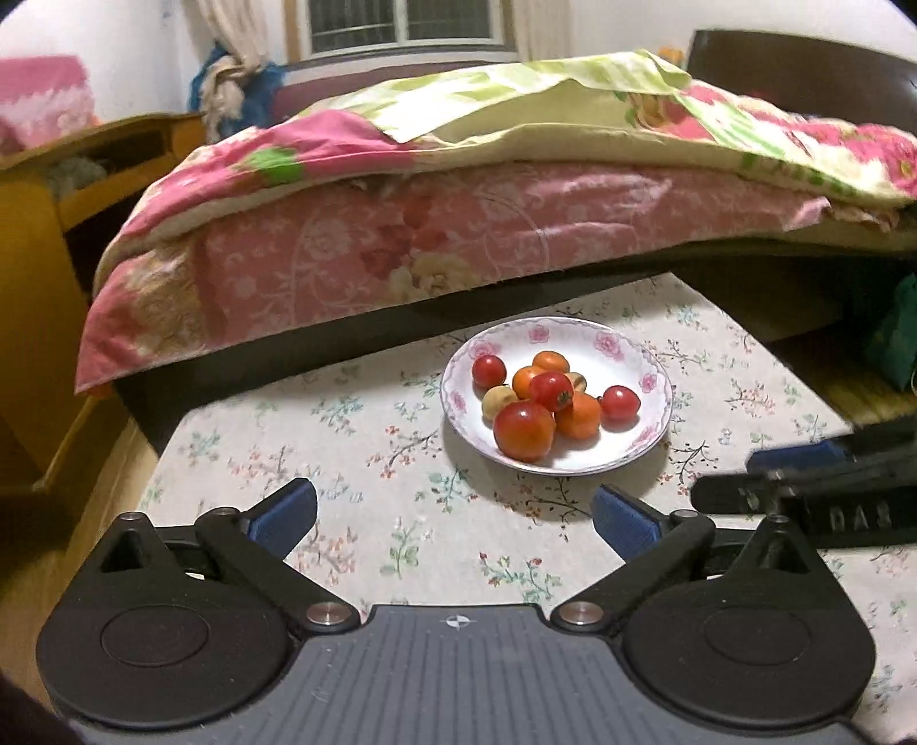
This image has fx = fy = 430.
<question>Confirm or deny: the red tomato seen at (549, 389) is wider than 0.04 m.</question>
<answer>No</answer>
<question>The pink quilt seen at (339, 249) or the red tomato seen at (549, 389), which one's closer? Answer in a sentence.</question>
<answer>Depth-wise, of the red tomato seen at (549, 389) and the pink quilt seen at (339, 249), the nearer is the red tomato.</answer>
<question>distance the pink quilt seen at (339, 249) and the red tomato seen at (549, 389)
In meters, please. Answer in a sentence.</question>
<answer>The direct distance between the pink quilt seen at (339, 249) and the red tomato seen at (549, 389) works out to 0.220 m.</answer>
